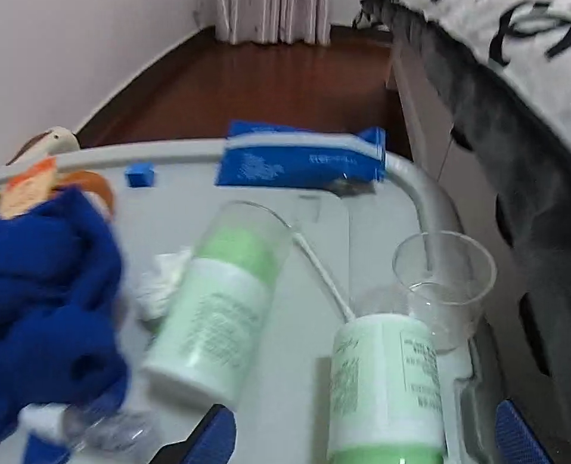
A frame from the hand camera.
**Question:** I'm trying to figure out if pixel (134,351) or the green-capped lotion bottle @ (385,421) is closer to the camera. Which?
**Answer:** the green-capped lotion bottle @ (385,421)

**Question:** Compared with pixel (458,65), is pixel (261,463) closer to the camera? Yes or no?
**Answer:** yes

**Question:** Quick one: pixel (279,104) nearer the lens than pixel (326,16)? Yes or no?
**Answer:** yes

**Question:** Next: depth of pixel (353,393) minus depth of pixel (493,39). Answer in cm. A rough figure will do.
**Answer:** -11 cm

